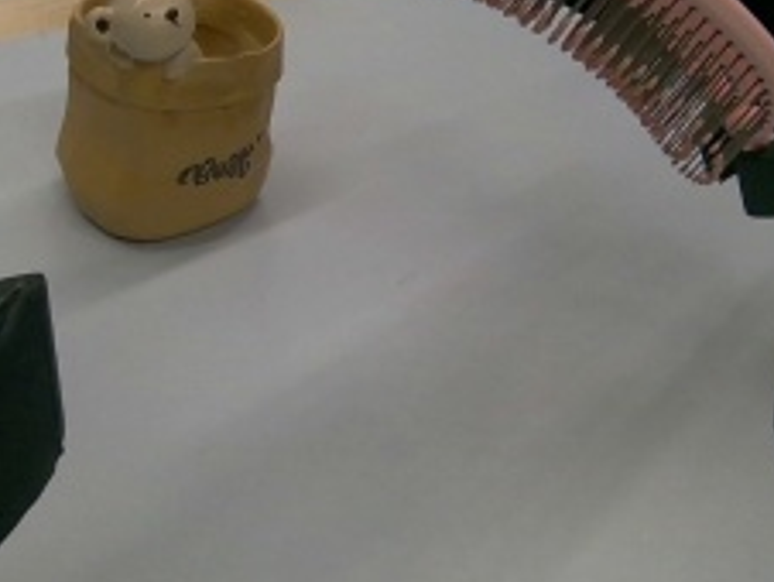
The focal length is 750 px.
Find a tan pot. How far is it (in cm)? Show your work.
Pixel: (172, 128)
Opposite edges: (70, 91), (271, 107)
Size in the image = sqrt((271 - 70)^2 + (107 - 91)^2) = 202 px
True size ≈ 7.3 cm
Distance from the camera = focal length * true size / size in the image = 750 * 7.3 / 202 = 27.1 cm
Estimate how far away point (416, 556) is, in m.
0.215
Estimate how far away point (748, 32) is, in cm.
18.0
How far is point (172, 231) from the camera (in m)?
0.288
